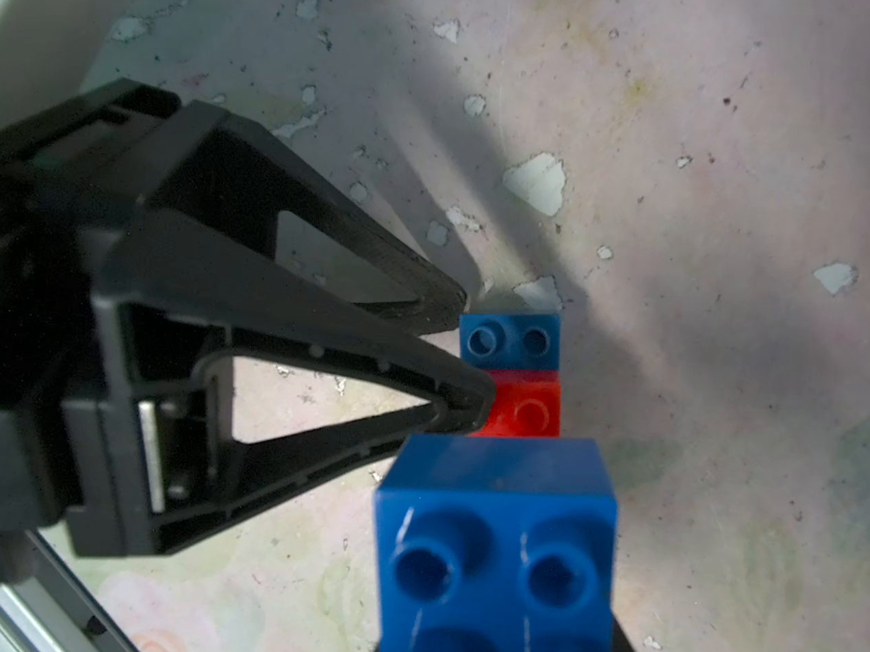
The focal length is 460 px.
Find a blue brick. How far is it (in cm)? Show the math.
Position in the image: (504, 342)
Edge pixels: (460, 342), (559, 342)
Apparent size = 559 - 460 = 99 px
True size: about 3.0 cm
Depth = focal length * true size / apparent size = 460 * 3.0 / 99 = 13.9 cm
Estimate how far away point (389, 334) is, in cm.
10.0
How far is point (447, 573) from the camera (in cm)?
6.7
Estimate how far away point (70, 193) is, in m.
0.076
